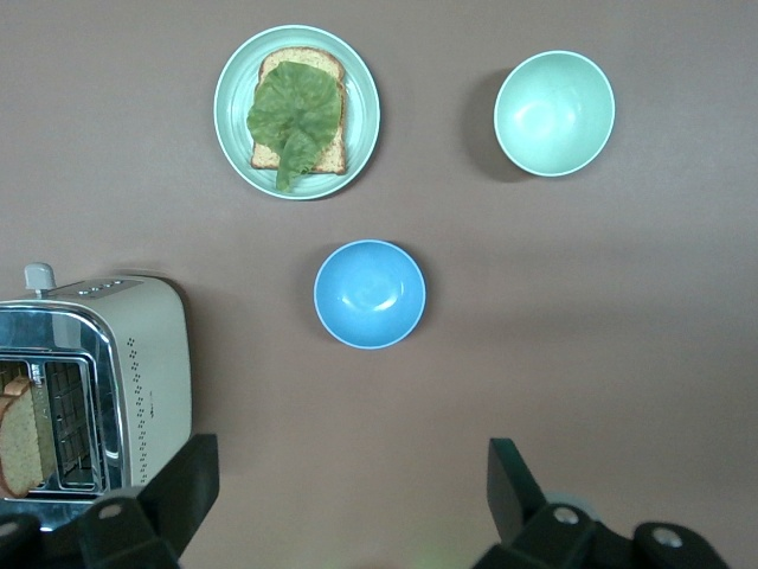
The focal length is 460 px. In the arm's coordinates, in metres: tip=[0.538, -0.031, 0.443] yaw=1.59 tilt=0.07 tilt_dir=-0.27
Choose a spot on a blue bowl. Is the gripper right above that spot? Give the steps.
Blue bowl: pixel (370, 289)
Spot straight below the gripper: (381, 285)
Error right in the picture ≈ -0.015 m
Error up in the picture ≈ -0.006 m
Picture right, in the arm's axes = (cos(yaw), sin(yaw)) = (cos(1.59), sin(1.59)) = (-0.019, 1.000)
Picture up, in the arm's axes = (-sin(yaw), cos(yaw)) = (-1.000, -0.019)
Move = error right * picture right + error up * picture up = -0.015 * (-0.019, 1.000) + (-0.006) * (-1.000, -0.019) = (0.006, -0.015) m
New position = tip + move = (0.538, -0.031) + (0.006, -0.015) = (0.544, -0.046) m
Length of the move = sqrt(0.006^2 + (-0.015)^2) = 0.016 m
Lined up (within 0.02 m)? 0.016 < 0.02, so yes
